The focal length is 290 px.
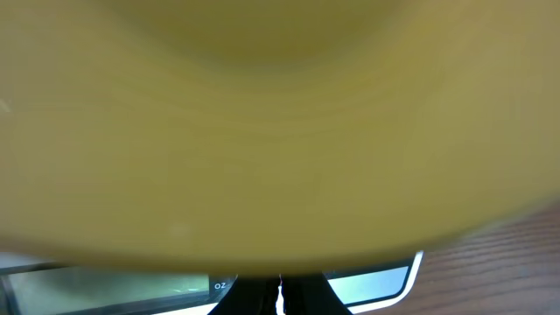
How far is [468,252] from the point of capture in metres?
0.152

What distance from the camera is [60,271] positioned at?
7.5 cm

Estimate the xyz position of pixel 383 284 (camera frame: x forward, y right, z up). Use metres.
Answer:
(0.117, 0.042, -0.052)

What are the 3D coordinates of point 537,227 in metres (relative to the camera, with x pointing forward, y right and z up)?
(0.164, 0.149, -0.040)

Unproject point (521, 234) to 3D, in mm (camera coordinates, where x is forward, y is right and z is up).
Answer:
(161, 138, -44)

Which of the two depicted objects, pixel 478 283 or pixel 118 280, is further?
pixel 478 283

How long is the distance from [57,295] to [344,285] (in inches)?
3.67

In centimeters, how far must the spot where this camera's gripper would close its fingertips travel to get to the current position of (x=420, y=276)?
9.2

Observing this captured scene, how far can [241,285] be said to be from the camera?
0.212 ft

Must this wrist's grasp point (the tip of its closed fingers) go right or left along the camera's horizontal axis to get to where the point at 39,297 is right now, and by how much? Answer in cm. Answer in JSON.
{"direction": "left", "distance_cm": 6.6}

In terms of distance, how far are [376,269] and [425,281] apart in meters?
0.053

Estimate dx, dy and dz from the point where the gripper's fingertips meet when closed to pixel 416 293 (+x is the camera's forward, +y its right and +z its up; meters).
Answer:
(0.053, 0.072, -0.037)

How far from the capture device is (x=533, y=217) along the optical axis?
0.528ft

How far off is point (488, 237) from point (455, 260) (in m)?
0.024

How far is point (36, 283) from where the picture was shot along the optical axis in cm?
7.6

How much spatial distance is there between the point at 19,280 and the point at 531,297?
25.7cm

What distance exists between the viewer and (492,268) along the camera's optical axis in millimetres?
161

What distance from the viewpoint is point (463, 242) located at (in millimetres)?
149

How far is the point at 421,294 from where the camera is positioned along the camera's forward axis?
0.489 feet

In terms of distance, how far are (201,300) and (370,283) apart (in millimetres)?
66

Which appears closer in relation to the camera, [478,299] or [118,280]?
[118,280]

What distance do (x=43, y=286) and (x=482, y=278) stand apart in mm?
201

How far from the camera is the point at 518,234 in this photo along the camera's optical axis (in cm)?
16.1
